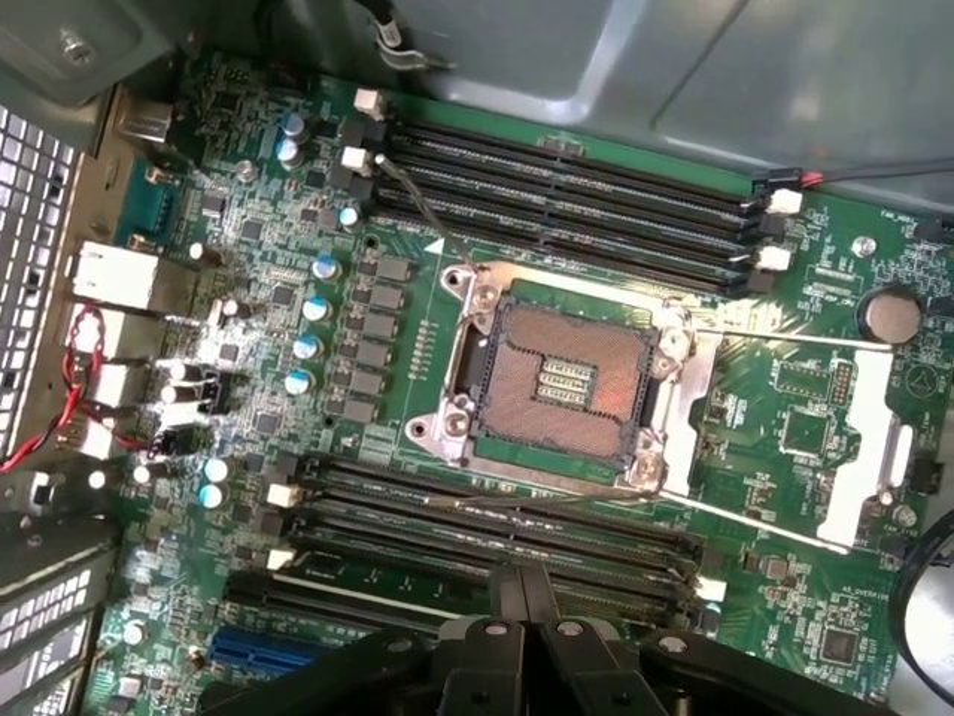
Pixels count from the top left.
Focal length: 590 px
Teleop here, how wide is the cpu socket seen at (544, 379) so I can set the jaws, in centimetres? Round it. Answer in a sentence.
My estimate is 9 centimetres.
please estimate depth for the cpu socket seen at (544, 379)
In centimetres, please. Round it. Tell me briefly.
About 21 centimetres.
